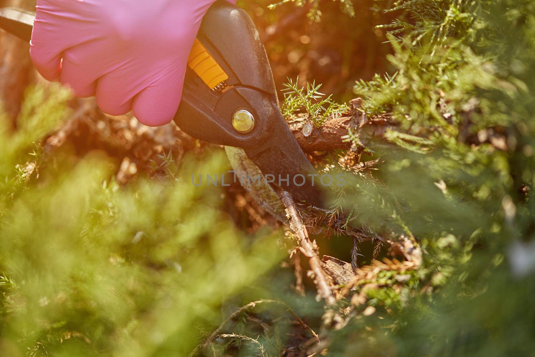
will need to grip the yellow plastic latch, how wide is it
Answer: 1.1 centimeters
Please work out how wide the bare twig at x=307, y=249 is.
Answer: 0.7 centimeters
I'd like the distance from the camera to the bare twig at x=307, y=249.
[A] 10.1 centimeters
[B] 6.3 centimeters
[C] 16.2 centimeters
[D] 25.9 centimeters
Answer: [C]
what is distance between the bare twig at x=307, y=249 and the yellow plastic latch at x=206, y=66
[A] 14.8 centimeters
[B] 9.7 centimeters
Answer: [B]
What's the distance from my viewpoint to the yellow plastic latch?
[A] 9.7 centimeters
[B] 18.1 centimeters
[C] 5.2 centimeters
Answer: [B]
